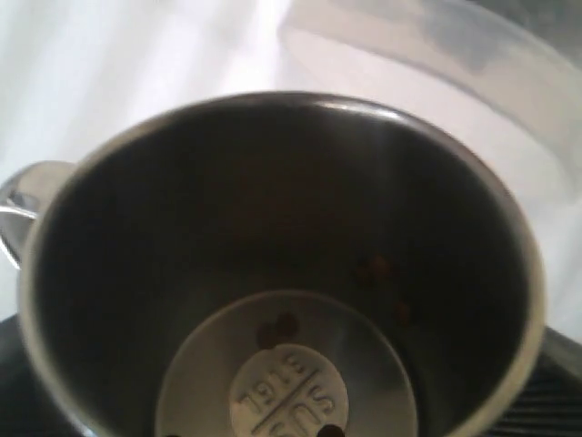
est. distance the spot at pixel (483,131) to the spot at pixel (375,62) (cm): 15.4
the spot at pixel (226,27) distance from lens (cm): 56.7
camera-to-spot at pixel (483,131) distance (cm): 54.0
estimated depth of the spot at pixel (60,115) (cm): 59.3
